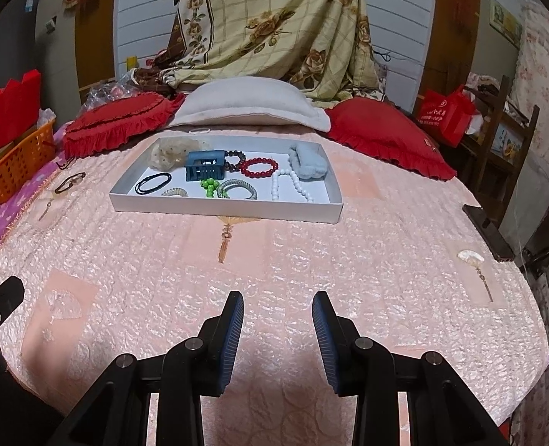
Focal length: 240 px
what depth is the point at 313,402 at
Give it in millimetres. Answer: 151mm.
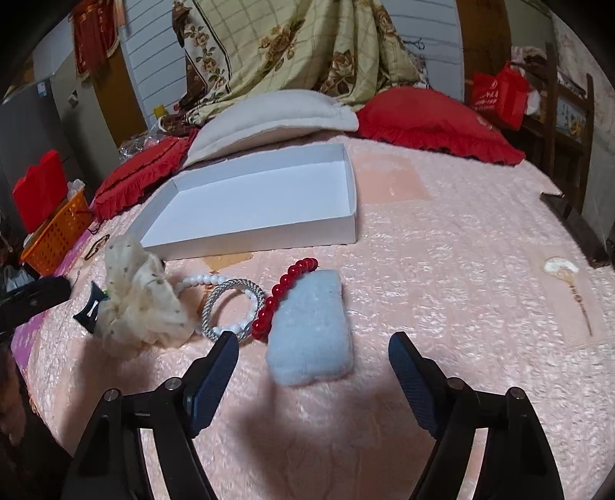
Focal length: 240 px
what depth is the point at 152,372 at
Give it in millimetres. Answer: 164mm.
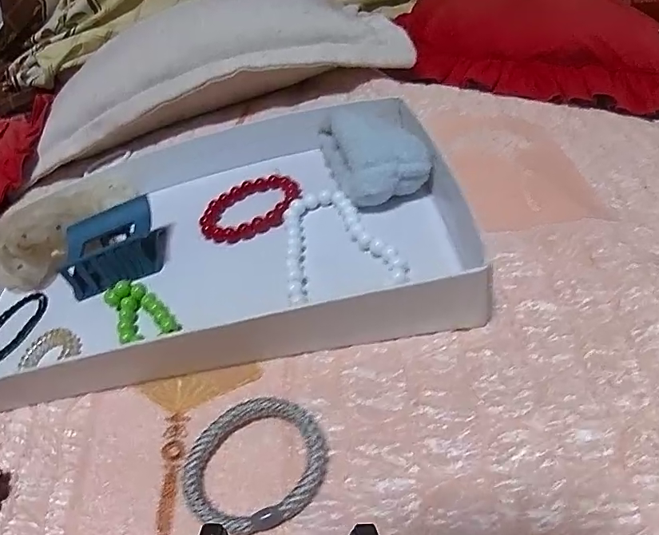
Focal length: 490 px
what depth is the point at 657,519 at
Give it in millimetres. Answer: 132mm.
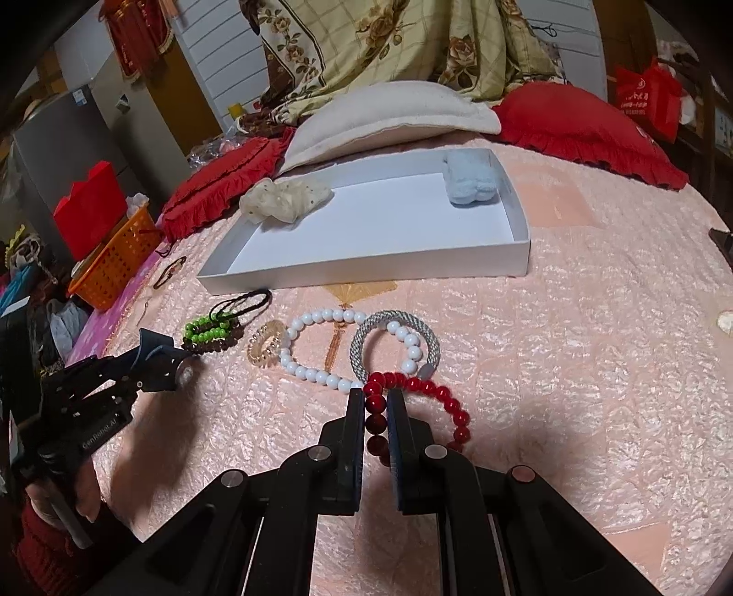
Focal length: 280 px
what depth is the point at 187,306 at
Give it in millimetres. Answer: 313mm.
